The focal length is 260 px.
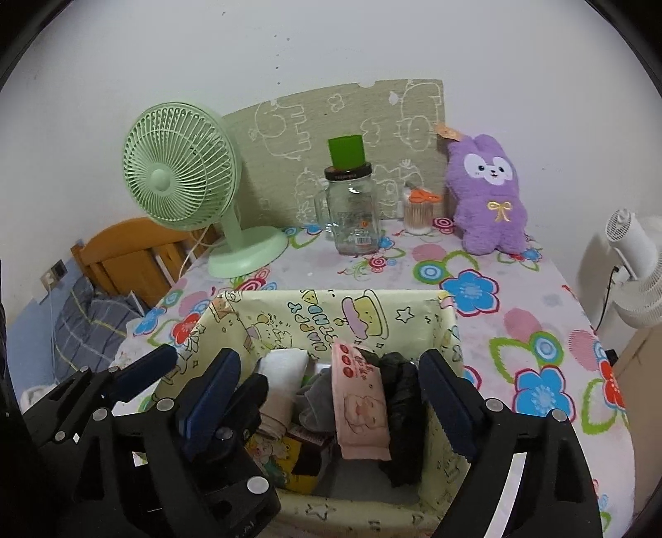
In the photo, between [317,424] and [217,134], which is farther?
[217,134]

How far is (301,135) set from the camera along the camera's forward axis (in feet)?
1.426

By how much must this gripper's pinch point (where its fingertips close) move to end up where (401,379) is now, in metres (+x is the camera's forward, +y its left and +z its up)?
(0.039, -0.051, -0.032)

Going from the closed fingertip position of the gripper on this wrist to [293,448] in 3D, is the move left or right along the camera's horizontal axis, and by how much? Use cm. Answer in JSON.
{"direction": "left", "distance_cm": 2.5}

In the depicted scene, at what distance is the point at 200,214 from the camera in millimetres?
340

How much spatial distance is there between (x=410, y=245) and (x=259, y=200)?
343mm

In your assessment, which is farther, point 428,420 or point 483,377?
point 483,377

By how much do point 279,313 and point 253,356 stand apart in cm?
7.0

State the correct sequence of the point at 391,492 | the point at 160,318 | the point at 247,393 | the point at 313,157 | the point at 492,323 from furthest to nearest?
the point at 313,157 → the point at 160,318 → the point at 492,323 → the point at 391,492 → the point at 247,393

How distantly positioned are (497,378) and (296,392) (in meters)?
0.187

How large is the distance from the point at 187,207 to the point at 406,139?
1.285ft

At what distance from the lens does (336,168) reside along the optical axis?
1.133ft

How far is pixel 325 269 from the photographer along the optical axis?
0.398 metres

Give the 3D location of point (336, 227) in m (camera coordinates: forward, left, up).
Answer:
(0.390, -0.013, 0.087)

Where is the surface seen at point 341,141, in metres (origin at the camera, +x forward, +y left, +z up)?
(0.318, -0.018, 0.199)

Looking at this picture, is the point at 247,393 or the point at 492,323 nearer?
the point at 247,393

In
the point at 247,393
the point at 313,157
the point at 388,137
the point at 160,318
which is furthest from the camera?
the point at 313,157

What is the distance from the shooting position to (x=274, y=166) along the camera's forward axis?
1.584ft

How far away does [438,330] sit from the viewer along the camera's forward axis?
6.35 inches

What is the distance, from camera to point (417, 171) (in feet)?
1.433

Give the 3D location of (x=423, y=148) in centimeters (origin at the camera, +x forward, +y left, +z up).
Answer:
(40.6, -17.8, 25.4)

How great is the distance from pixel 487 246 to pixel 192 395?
403mm

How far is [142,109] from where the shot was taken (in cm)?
40.0

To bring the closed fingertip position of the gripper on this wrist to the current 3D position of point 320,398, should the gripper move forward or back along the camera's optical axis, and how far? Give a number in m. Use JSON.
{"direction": "forward", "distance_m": 0.026}

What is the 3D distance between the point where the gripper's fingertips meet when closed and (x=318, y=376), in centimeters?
5.8

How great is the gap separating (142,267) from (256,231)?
0.529 metres

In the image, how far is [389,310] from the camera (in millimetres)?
182
